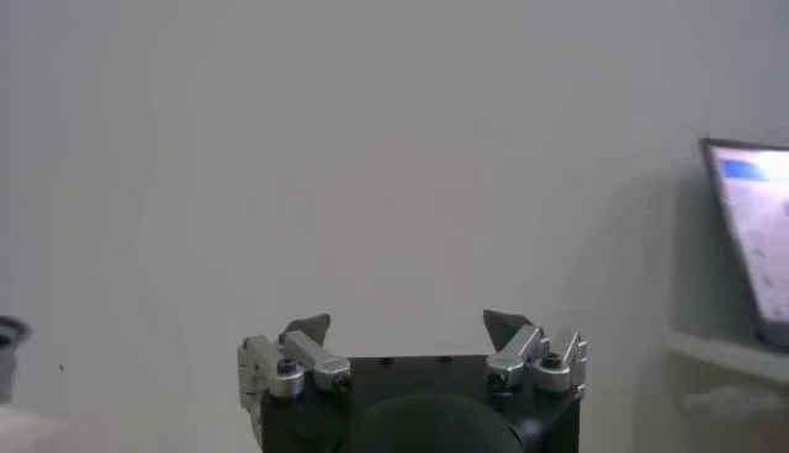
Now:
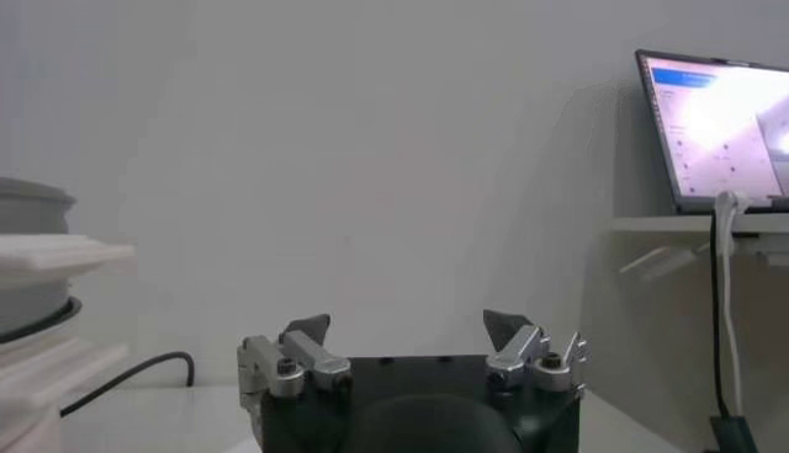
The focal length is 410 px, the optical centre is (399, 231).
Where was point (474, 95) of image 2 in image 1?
[509, 186]
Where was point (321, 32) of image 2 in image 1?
[344, 117]
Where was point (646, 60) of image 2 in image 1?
[713, 151]
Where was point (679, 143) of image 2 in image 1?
[759, 252]
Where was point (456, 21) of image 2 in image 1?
[492, 106]
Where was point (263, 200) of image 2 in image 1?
[268, 294]
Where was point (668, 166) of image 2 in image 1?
[744, 280]
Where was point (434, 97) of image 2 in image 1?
[464, 188]
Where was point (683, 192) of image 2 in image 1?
[766, 314]
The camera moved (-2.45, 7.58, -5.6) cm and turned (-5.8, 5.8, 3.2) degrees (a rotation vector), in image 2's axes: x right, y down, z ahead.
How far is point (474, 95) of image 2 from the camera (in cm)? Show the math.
Match in image 1: (509, 186)
Lens distortion: small
Corrected for the turn = (509, 186) rotated by (5.8, -5.8, -3.2) degrees = (463, 140)
Shift in y = 140 - 95 = 45 px
Pixels from centre = 140 - 231 = -91 px
Depth = (focal length × move down - pixels from centre × move ahead) / shift = (410 × 7.58 - (-91) × (-5.6)) / 45 = (3107.8 - 509.6) / 45 = 2598.2 / 45 = 57.7 cm
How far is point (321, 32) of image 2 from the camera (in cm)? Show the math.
Match in image 1: (344, 117)
Lens distortion: small
Corrected for the turn = (344, 117) rotated by (5.8, -5.8, -3.2) degrees = (290, 73)
Shift in y = 73 - 32 = 41 px
Pixels from centre = 73 - 231 = -158 px
Depth = (focal length × move down - pixels from centre × move ahead) / shift = (410 × 7.58 - (-158) × (-5.6)) / 41 = (3107.8 - 884.8) / 41 = 2223 / 41 = 54.2 cm
